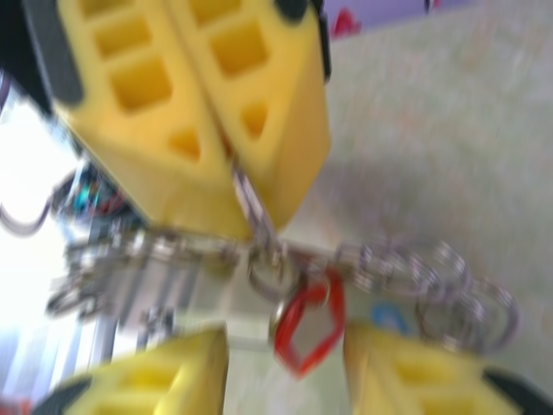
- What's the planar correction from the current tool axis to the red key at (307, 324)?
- 6 millimetres to the right and 7 millimetres up
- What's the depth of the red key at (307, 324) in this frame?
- 88 millimetres
